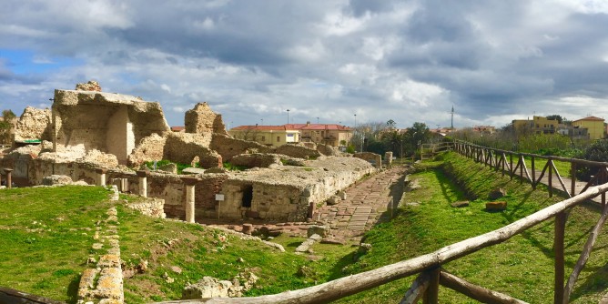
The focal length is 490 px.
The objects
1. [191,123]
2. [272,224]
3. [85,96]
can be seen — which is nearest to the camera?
[272,224]

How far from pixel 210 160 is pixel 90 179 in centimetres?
733

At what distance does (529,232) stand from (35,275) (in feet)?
28.2

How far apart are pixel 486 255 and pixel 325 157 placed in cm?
2476

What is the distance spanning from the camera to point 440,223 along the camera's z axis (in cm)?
1129

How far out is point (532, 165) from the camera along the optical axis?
13492 millimetres

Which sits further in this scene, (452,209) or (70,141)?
(70,141)

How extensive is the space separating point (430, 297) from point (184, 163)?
26322 millimetres

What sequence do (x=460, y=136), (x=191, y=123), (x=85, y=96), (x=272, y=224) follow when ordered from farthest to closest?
(x=460, y=136) → (x=191, y=123) → (x=85, y=96) → (x=272, y=224)

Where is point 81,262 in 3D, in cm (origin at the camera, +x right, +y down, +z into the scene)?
(-364, 181, 795)

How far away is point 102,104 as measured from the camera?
90.7 feet

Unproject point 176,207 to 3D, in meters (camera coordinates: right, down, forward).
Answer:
(-5.06, 2.21, 19.25)

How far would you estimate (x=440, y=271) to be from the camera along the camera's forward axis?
3.42 meters

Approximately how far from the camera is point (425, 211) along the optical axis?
13336 millimetres

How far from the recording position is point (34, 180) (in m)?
24.0

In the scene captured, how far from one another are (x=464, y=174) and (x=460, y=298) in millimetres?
16438

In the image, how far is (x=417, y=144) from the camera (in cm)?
6425

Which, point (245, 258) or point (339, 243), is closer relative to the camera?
point (245, 258)

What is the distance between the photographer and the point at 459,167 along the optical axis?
25672mm

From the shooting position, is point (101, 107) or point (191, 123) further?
point (191, 123)

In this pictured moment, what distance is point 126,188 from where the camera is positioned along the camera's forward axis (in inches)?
774

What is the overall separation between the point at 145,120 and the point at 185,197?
467 inches

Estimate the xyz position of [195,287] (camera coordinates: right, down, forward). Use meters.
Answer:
(-1.72, 2.14, 7.71)
